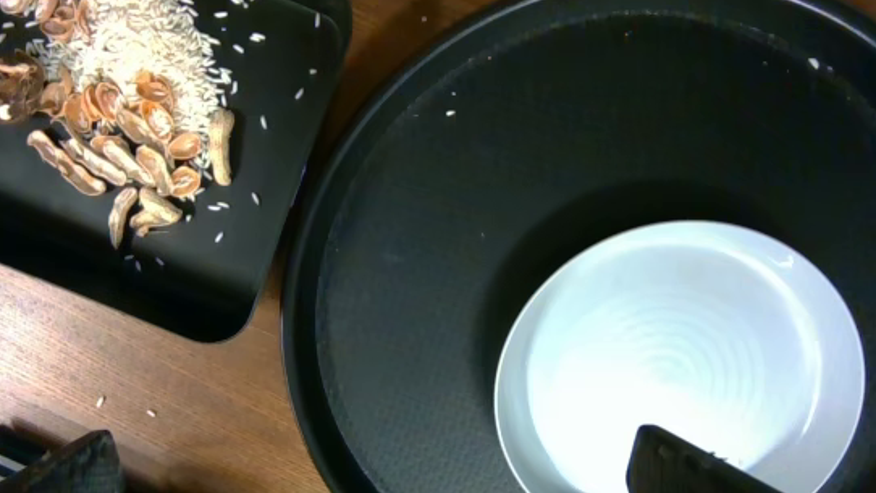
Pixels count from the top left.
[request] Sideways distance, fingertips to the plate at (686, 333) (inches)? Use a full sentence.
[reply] Compared with the fingertips, the plate at (686, 333) sits off to the side by 6.6 in right.
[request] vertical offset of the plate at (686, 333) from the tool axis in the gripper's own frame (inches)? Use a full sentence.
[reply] The gripper's vertical error to the plate at (686, 333), expressed in its own frame, is 3.3 in down.
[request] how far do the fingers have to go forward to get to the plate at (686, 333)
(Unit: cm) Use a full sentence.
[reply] The along-axis distance from the fingertips to the plate at (686, 333) works out to 17.2 cm.
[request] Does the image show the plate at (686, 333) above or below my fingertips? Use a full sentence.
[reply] The plate at (686, 333) appears above the fingertips in the image.
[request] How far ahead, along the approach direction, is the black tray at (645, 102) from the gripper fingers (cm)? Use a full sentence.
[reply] The fingertips would come level with the black tray at (645, 102) after a forward move of 20.9 cm.
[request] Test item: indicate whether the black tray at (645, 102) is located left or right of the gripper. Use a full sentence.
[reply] The lateral correction needed for the black tray at (645, 102) is to the right.
